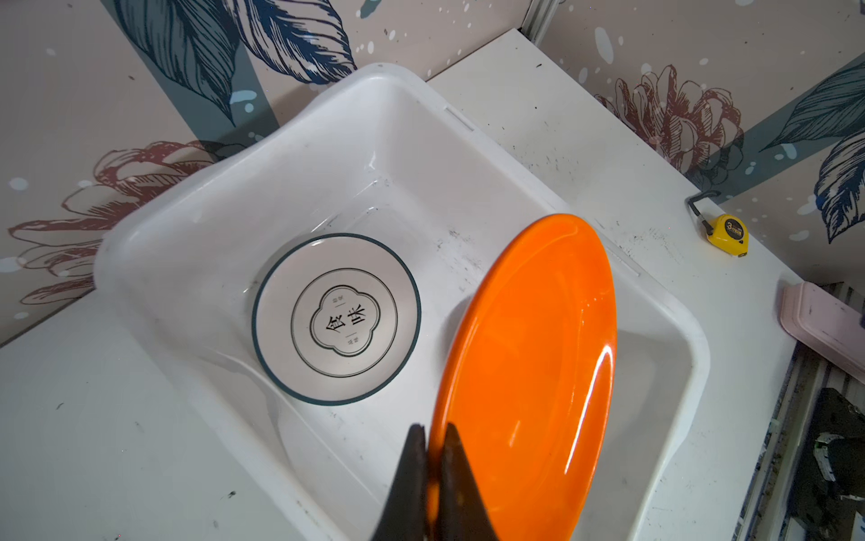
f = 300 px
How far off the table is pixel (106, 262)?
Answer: It's 143 mm up.
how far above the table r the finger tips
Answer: The tips are 272 mm up.
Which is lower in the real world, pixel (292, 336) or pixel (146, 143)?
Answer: Pixel (292, 336) is lower.
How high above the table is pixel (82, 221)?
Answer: Its height is 59 mm.
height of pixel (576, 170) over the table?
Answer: It's 0 mm up.
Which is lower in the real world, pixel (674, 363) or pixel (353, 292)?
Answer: Pixel (353, 292) is lower.
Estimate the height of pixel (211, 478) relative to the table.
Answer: It's 0 mm up.
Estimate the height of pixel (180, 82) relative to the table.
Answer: Its height is 134 mm.
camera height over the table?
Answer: It's 376 mm up.
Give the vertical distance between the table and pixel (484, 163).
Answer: Its height is 137 mm.
